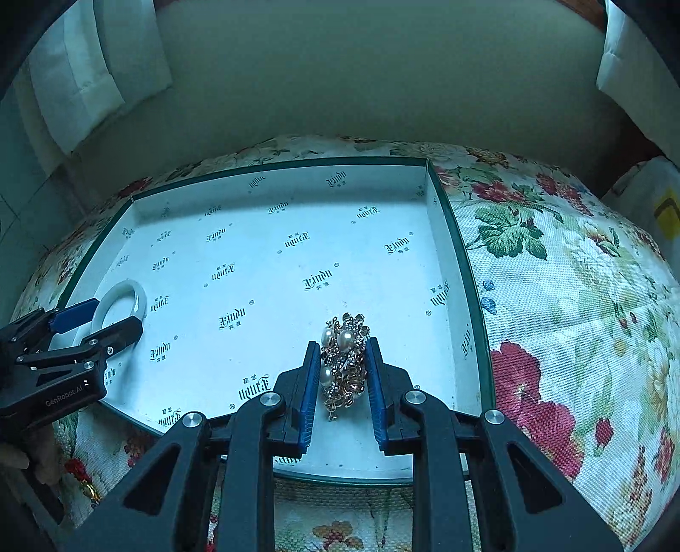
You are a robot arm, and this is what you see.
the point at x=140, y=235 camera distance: 22.7 cm.
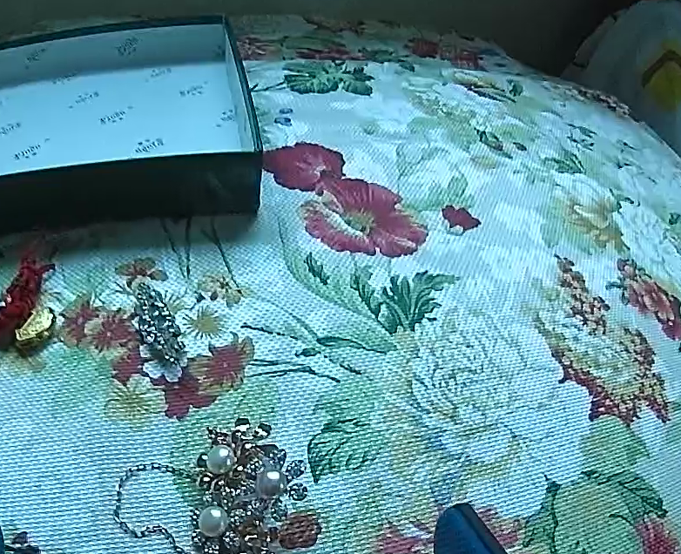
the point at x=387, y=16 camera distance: 63.6 cm.
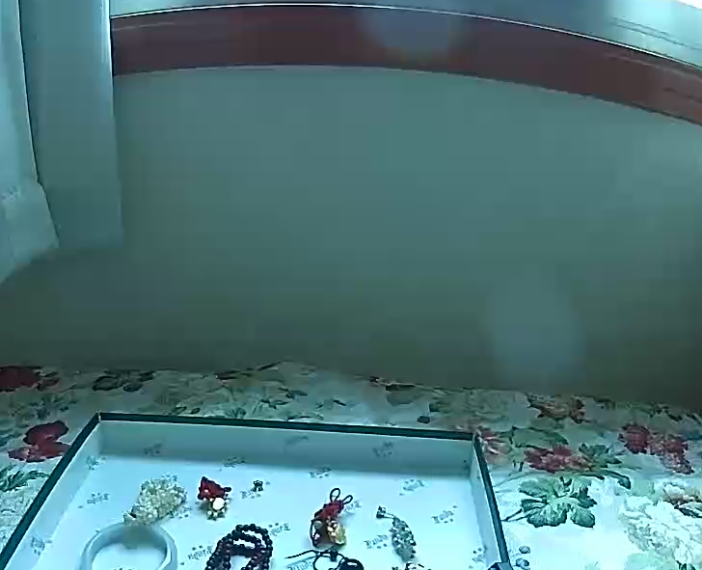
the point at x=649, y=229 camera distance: 67.1 cm.
